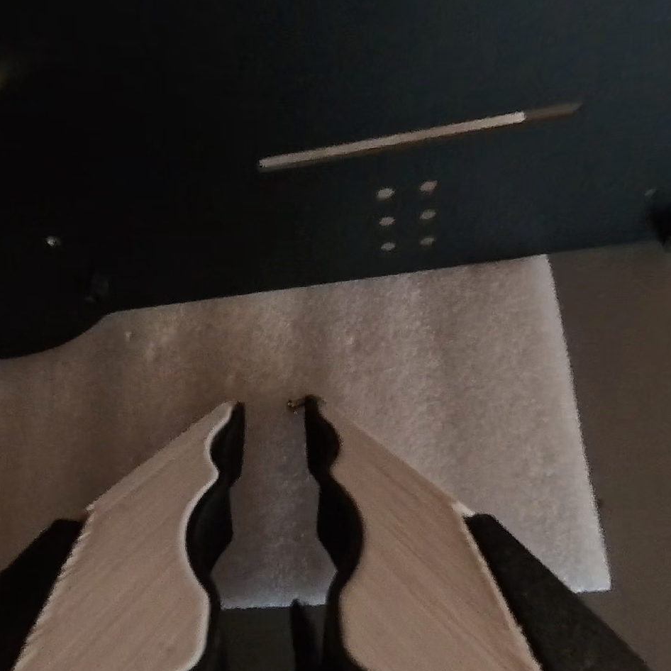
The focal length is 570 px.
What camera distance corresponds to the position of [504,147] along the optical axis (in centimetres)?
14.2

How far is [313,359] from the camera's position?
16.2cm

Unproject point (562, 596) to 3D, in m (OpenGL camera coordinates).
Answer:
(0.032, -0.037, -0.077)

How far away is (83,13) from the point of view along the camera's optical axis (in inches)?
4.64

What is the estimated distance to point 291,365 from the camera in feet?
0.532

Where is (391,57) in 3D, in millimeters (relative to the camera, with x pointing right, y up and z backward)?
(10, 50, -127)

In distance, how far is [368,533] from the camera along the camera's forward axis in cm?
8.7

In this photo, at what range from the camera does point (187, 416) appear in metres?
0.161

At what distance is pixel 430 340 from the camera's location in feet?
0.520

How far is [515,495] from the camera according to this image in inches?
5.32

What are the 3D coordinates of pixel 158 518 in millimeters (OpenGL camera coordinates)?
(-29, -31, -87)

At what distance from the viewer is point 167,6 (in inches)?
4.66
